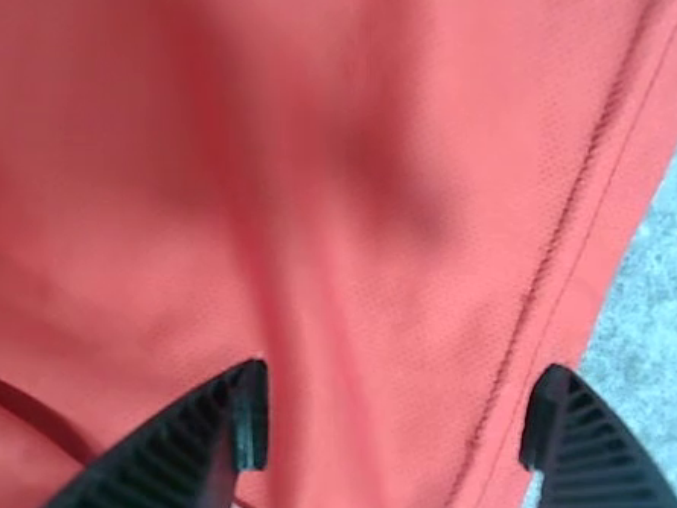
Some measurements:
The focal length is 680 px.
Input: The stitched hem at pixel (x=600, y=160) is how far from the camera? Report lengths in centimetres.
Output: 15.5 centimetres
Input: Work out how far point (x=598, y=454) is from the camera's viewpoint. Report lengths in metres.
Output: 0.099 metres
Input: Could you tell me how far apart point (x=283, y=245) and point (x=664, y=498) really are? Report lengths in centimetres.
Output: 9.6 centimetres
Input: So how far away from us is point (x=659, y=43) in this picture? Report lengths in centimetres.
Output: 15.1 centimetres
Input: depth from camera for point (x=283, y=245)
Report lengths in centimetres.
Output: 15.9 centimetres
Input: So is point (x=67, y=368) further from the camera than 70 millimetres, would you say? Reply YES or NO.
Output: YES
